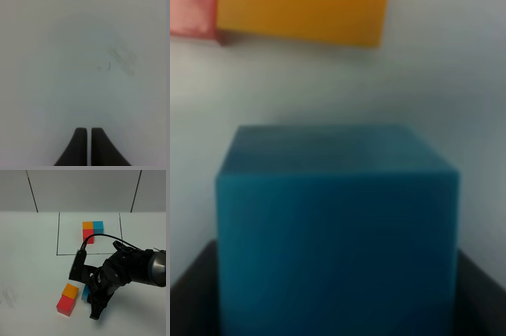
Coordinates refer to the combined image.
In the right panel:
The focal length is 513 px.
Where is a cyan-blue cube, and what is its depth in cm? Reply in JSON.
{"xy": [336, 225], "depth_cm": 8.9}
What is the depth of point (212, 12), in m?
0.119
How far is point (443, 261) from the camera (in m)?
0.092
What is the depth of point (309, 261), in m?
0.090
